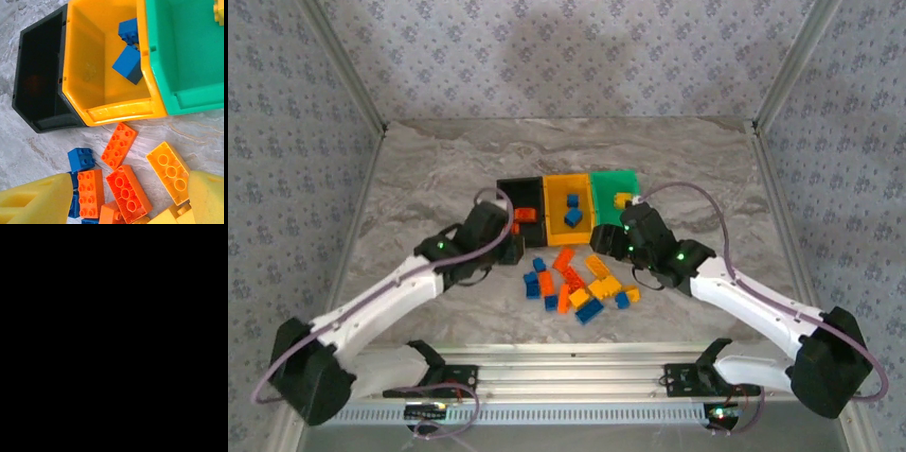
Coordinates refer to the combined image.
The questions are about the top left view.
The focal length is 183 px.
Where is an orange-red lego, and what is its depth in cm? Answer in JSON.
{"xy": [128, 191], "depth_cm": 23.5}
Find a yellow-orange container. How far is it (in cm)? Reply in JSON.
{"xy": [118, 112], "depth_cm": 23.3}
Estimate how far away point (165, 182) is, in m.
0.207
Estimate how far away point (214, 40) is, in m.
0.224
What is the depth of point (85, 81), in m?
0.260
